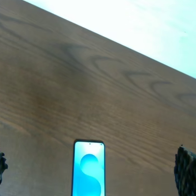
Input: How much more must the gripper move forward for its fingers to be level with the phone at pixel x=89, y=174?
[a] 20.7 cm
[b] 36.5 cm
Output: a
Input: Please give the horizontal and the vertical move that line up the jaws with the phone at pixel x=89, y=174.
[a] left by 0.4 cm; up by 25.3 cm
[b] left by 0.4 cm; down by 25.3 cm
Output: b
